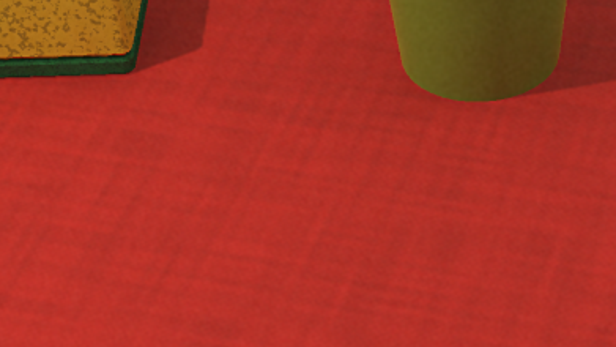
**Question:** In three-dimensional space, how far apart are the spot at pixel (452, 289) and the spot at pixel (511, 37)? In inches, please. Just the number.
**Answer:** 3.1

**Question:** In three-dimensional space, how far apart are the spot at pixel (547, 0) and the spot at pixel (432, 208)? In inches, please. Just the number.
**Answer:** 2.6

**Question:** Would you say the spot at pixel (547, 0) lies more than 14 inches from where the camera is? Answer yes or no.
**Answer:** Yes

